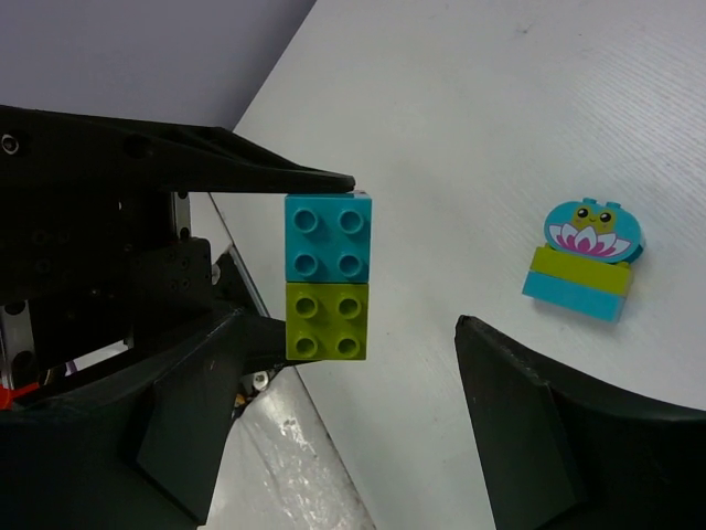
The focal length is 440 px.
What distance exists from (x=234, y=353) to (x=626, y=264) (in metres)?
0.274

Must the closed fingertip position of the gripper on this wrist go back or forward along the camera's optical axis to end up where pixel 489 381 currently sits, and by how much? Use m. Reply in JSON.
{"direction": "back", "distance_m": 0.037}

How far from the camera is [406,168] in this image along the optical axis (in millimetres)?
445

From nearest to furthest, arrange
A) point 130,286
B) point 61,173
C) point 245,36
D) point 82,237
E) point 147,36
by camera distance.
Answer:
point 61,173 → point 82,237 → point 130,286 → point 147,36 → point 245,36

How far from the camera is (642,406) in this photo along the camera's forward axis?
7.0cm

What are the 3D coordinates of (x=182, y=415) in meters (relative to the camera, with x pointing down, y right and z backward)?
(0.034, -0.037, -0.096)

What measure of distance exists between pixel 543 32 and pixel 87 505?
1.441 ft

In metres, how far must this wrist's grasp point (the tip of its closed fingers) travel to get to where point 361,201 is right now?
0.043

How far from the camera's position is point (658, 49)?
0.317 meters

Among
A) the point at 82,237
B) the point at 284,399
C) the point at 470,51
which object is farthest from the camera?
the point at 284,399

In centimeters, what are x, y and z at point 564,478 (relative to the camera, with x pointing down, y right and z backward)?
(3.7, 3.7, -7.3)

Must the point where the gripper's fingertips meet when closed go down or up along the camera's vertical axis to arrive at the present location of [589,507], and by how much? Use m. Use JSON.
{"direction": "down", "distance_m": 0.017}

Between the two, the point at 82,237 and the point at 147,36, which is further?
the point at 147,36

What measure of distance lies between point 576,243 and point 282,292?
0.340m

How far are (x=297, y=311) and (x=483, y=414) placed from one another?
0.074 m

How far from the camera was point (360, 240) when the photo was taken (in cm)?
15.6

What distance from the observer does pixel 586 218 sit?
0.307 meters

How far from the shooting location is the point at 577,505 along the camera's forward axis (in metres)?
0.069

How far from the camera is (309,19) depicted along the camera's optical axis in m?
0.576

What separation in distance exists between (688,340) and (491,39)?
0.300 meters

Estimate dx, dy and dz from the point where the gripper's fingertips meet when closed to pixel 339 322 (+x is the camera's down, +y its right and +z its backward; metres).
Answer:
(0.002, -0.004, -0.015)

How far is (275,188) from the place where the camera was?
163 mm

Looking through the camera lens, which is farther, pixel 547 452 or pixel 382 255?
pixel 382 255

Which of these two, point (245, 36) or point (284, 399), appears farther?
point (245, 36)

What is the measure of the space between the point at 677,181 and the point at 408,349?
0.825 feet

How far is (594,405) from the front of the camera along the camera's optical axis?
0.070 m

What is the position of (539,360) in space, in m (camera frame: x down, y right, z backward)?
(0.022, 0.044, -0.099)
